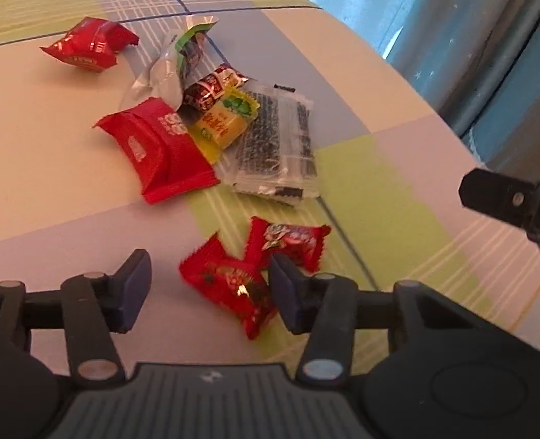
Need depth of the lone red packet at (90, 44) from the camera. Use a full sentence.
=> The depth of the lone red packet at (90, 44) is 20.4 centimeters.
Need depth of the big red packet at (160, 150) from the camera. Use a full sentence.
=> The depth of the big red packet at (160, 150) is 18.1 centimeters.
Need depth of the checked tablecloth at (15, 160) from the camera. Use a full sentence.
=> The depth of the checked tablecloth at (15, 160) is 17.5 centimeters.
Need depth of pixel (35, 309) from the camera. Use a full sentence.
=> The depth of pixel (35, 309) is 8.5 centimeters.
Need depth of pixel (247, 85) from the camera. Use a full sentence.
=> The depth of pixel (247, 85) is 23.3 centimeters.
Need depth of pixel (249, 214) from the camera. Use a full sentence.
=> The depth of pixel (249, 214) is 20.5 centimeters.
